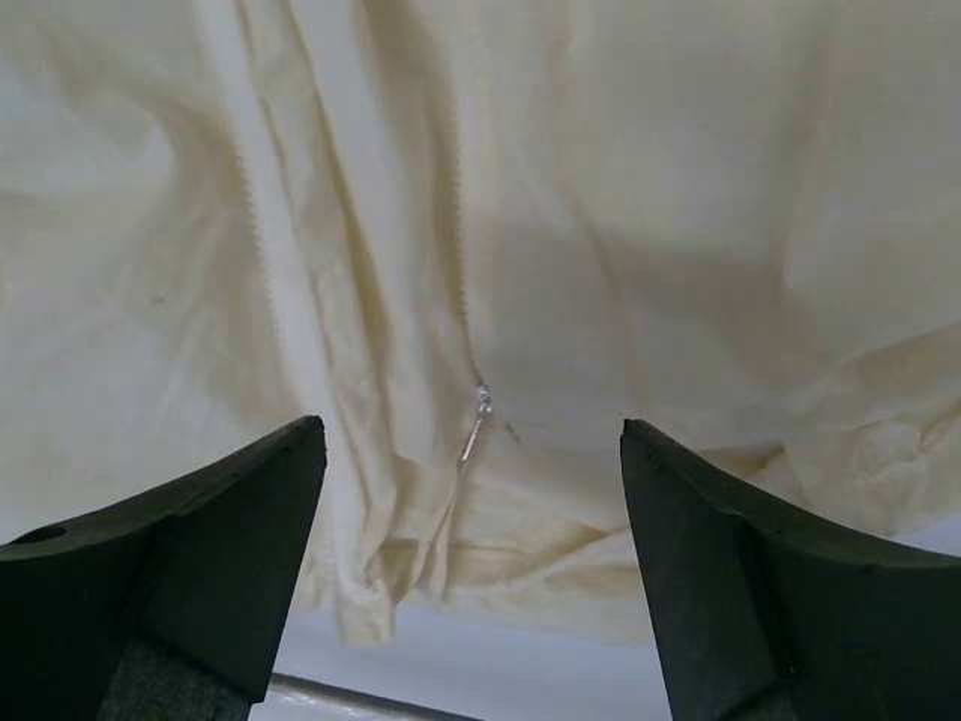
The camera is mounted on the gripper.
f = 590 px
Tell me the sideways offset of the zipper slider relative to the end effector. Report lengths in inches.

Right 0.1 inches.

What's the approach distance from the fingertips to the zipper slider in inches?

1.9 inches.

